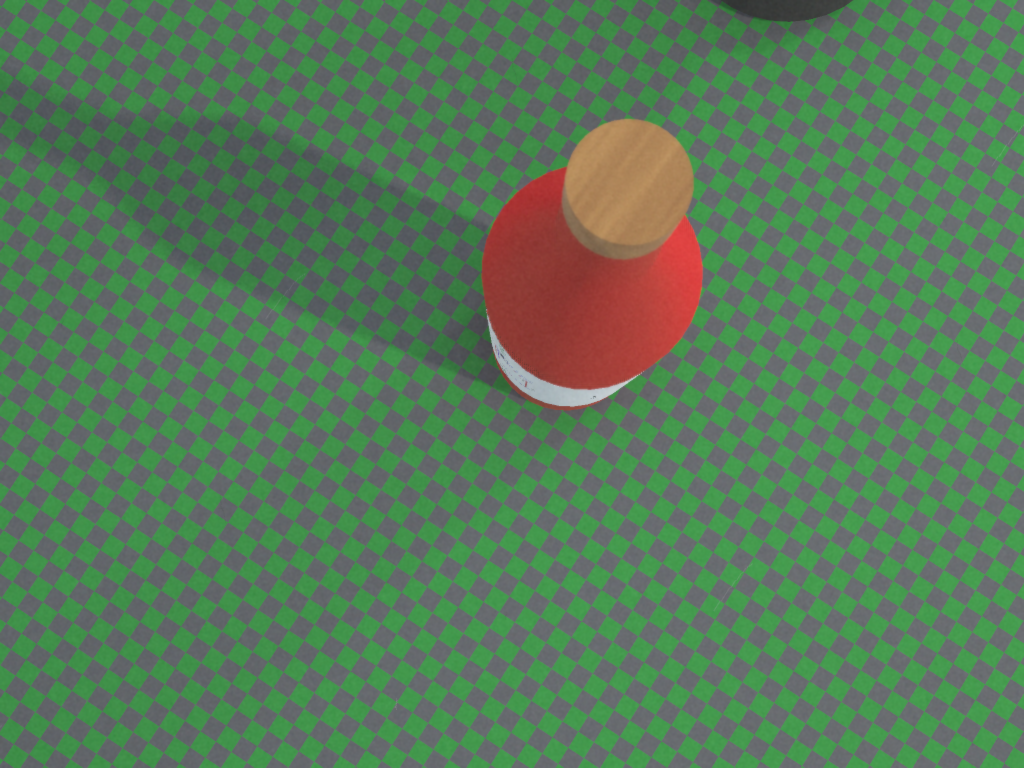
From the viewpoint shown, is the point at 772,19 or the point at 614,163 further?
the point at 772,19

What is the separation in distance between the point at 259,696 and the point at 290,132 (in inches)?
11.53

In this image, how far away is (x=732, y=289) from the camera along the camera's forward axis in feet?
1.791

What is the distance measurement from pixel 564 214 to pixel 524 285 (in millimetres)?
71

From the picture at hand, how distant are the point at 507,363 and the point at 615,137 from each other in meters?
0.197

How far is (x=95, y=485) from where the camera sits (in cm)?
53.8

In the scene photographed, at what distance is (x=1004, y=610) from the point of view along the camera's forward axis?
1.749ft

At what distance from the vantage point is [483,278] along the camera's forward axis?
357mm

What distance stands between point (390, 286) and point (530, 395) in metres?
0.104

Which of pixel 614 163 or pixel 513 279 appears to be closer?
pixel 614 163

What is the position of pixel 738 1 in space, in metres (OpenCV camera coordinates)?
(0.118, -0.199, 0.544)

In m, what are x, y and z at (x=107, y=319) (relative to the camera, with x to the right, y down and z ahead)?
(-0.211, -0.034, 0.545)

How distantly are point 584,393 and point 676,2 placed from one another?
261 mm

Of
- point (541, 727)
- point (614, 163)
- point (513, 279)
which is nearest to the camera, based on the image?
point (614, 163)

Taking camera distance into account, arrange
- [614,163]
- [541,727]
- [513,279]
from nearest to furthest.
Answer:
[614,163] < [513,279] < [541,727]

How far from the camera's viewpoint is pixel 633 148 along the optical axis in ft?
0.802

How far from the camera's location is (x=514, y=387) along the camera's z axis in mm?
525

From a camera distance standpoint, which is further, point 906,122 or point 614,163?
point 906,122

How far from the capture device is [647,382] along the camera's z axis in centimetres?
54.2

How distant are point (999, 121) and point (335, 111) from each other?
0.352 meters

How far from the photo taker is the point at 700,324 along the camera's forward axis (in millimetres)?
544

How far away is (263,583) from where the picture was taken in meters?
0.534

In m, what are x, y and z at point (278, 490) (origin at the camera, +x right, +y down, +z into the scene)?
(-0.120, 0.055, 0.538)
